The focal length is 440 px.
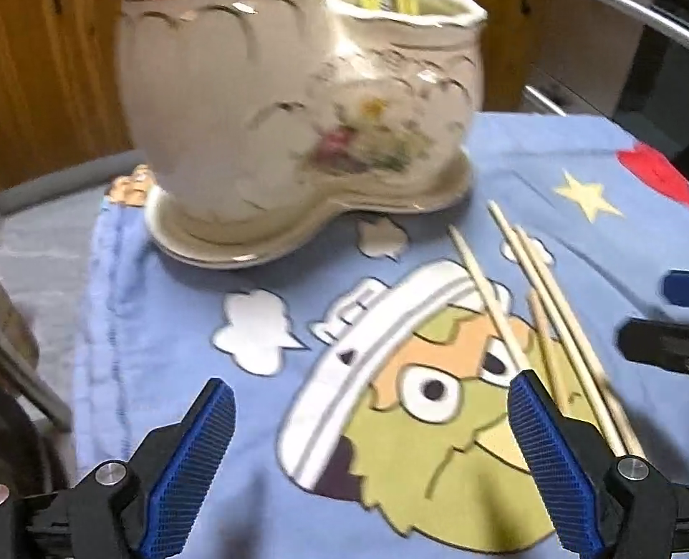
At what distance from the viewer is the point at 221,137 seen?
0.489 feet

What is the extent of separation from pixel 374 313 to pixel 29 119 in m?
1.081

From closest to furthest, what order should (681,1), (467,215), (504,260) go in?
(504,260), (467,215), (681,1)

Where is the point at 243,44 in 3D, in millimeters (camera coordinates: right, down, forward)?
(-35, -77, 129)

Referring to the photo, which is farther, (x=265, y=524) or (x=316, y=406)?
(x=316, y=406)

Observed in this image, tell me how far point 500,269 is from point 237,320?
0.137 m

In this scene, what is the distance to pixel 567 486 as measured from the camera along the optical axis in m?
0.074

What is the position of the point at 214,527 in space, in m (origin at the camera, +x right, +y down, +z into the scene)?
(-0.048, 0.089, 0.136)

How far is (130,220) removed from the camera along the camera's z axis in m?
0.230

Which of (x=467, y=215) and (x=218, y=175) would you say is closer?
(x=218, y=175)

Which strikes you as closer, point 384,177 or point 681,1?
point 384,177

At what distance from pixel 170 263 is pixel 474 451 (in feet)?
0.554

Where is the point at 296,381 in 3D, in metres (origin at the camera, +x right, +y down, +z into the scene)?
(-0.020, 0.042, 0.180)

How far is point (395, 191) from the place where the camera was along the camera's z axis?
0.723 ft

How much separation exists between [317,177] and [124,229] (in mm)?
116

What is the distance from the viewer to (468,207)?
255mm

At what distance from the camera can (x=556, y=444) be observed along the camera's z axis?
0.269 ft

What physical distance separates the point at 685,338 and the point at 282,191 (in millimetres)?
173

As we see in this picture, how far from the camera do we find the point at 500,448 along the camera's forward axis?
0.526ft

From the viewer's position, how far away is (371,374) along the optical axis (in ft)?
0.600

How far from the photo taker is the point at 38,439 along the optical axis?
1.569 ft

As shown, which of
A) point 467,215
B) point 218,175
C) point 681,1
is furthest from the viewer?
point 681,1
